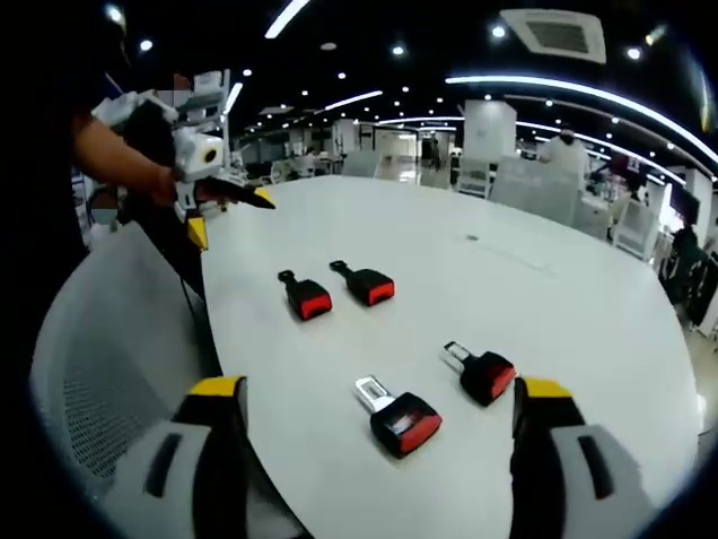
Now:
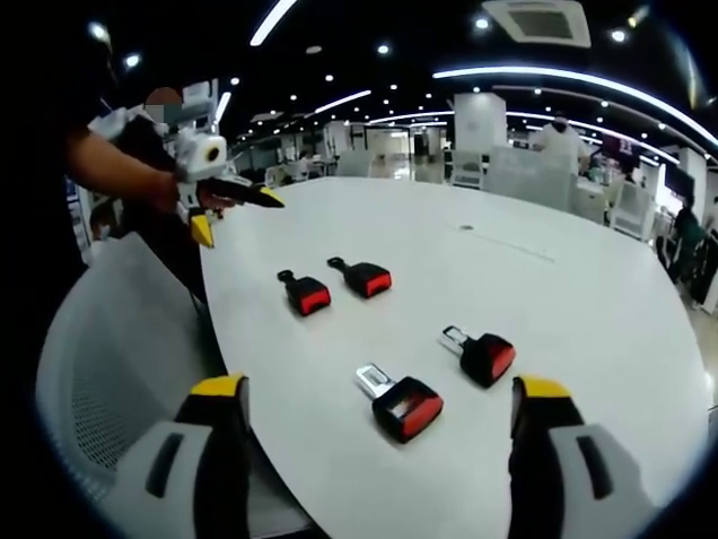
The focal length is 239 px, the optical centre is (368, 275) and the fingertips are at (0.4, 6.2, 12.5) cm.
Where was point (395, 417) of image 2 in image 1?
[393, 433]
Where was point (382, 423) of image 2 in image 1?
[379, 437]
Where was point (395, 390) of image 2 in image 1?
[394, 405]
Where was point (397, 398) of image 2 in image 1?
[396, 413]
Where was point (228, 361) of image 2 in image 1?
[224, 363]
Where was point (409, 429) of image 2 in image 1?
[406, 446]
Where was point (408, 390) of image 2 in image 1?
[407, 406]
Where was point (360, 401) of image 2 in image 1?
[358, 414]
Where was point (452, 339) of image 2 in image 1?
[453, 355]
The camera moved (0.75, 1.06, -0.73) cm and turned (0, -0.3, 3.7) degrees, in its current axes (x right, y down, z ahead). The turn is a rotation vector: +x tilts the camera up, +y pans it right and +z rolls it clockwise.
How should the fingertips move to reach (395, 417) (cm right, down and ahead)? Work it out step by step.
In image 1: (393, 433)
Lens distortion: too large to triangulate
Depth ~ 16.3 cm
Right of the camera ~ 2.1 cm
Down from the camera ~ 11.1 cm
From the fingertips = (right, down, depth) - fingertips = (2.1, 11.1, 16.3) - (0.4, 6.2, 12.5) = (1.7, 4.9, 3.8) cm
Between the fingers? no
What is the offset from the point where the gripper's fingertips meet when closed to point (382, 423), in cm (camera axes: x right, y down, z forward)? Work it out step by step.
In image 1: (379, 437)
Lens distortion: too large to triangulate
Depth ~ 17.9 cm
Right of the camera ~ 1.2 cm
Down from the camera ~ 12.8 cm
From the fingertips = (right, down, depth) - fingertips = (1.2, 12.8, 17.9) - (0.4, 6.2, 12.5) = (0.8, 6.6, 5.4) cm
Between the fingers? no
